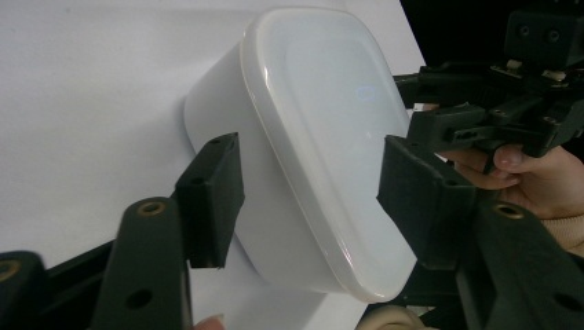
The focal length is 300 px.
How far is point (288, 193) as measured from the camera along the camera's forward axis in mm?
118

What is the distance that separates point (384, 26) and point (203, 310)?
0.416 metres

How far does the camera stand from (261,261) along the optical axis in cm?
14.6

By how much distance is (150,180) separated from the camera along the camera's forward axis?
0.126 meters

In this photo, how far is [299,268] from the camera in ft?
0.435

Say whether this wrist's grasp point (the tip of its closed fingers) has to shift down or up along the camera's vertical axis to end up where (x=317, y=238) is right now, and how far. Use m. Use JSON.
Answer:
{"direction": "down", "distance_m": 0.033}

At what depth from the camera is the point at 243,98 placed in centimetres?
11.4

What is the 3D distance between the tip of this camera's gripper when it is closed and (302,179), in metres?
0.011

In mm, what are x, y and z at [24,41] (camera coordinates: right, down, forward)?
(-96, -44, 106)

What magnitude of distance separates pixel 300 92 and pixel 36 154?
0.094 m

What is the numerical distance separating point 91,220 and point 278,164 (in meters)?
0.070

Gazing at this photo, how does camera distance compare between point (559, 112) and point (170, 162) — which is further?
point (559, 112)

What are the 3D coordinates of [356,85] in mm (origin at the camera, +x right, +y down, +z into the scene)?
(31, -39, 147)

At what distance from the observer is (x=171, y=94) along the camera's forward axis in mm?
144

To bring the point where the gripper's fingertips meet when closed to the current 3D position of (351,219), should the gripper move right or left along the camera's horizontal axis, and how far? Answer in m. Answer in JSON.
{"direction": "right", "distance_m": 0.019}

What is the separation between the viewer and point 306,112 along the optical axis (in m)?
0.115

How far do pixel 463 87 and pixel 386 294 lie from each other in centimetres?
16.7

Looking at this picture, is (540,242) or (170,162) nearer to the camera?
(540,242)

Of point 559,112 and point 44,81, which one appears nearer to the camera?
point 44,81

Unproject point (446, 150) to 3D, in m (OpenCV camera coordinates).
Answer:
(0.086, -0.008, 0.166)

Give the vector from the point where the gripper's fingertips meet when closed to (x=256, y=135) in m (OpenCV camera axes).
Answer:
(-0.018, -0.007, 0.007)

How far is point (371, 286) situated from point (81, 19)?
0.161 metres

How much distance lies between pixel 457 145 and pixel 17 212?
0.641ft

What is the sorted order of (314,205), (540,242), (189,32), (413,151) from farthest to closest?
1. (189,32)
2. (314,205)
3. (413,151)
4. (540,242)

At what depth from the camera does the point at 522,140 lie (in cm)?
16.4

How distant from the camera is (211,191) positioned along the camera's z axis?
2.89 inches

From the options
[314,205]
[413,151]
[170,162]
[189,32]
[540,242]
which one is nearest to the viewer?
[540,242]
